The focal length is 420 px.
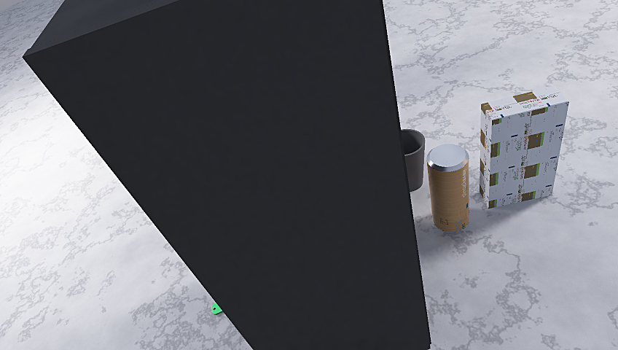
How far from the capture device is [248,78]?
236 millimetres

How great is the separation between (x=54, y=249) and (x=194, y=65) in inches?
30.83

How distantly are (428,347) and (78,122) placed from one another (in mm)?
454

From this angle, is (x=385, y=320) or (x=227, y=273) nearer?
(x=227, y=273)

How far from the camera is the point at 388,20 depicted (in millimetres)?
1181

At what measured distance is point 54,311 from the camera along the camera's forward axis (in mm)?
713

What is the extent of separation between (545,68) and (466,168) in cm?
45.8

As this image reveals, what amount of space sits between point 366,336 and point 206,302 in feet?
0.961

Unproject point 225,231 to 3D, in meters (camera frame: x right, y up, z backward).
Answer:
(-0.061, -0.042, -0.307)

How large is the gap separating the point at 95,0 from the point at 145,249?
0.593 meters

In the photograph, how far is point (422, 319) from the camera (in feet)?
1.506

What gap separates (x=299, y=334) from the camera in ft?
1.376

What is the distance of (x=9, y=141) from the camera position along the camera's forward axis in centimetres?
125.4

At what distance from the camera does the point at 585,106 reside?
0.737m

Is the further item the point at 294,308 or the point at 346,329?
the point at 346,329

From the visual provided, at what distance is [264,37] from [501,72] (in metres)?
0.785

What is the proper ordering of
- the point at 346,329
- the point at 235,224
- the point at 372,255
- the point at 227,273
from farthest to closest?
the point at 346,329
the point at 372,255
the point at 227,273
the point at 235,224

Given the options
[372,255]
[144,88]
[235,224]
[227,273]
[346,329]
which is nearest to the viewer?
[144,88]

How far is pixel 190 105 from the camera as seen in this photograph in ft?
0.783

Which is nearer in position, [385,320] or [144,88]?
[144,88]

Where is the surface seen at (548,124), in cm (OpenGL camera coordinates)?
(30.5, 6.5, -53.2)

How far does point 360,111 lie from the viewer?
26.8 centimetres

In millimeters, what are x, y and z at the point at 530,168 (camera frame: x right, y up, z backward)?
(310, 9, -582)
